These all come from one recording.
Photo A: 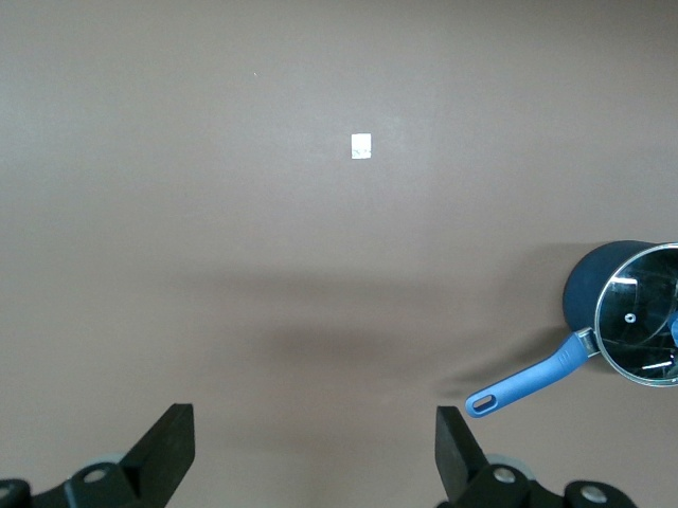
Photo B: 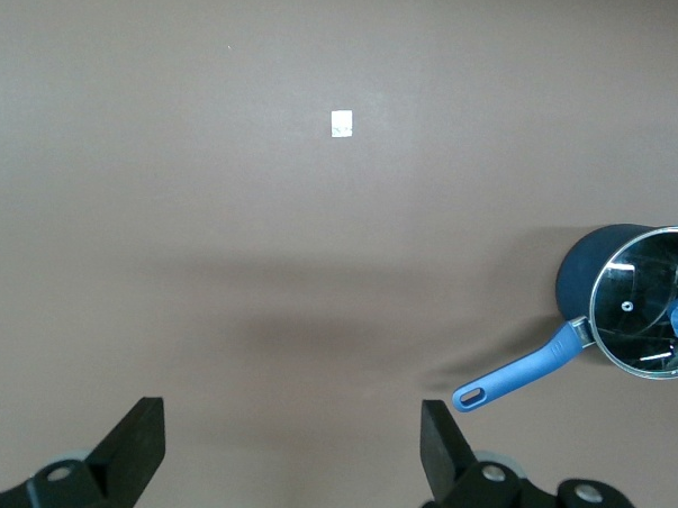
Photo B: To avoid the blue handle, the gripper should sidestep left.
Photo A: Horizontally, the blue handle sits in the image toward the right.
